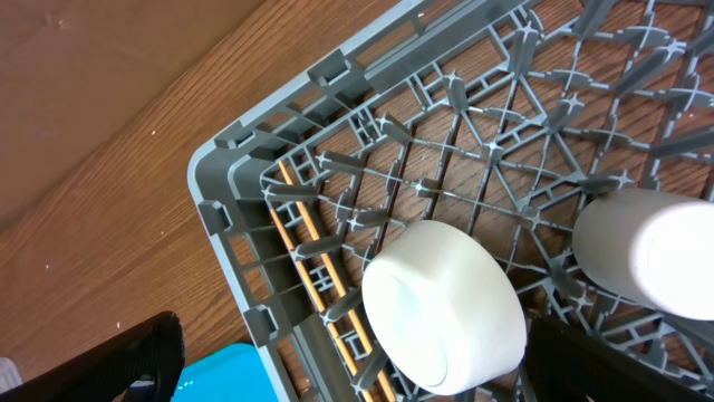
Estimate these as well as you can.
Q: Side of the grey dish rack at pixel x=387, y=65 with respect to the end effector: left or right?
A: Right.
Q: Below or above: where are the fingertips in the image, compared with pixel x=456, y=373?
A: The fingertips appear above pixel x=456, y=373 in the image.
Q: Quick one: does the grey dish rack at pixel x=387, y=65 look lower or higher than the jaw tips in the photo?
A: In the photo, the grey dish rack at pixel x=387, y=65 appears higher than the jaw tips.
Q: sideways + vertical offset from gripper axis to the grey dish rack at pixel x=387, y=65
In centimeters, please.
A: The gripper should go 2.5cm to the right and 4.9cm up.
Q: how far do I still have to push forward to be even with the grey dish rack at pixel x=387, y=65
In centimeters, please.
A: 23.2cm along the approach axis.
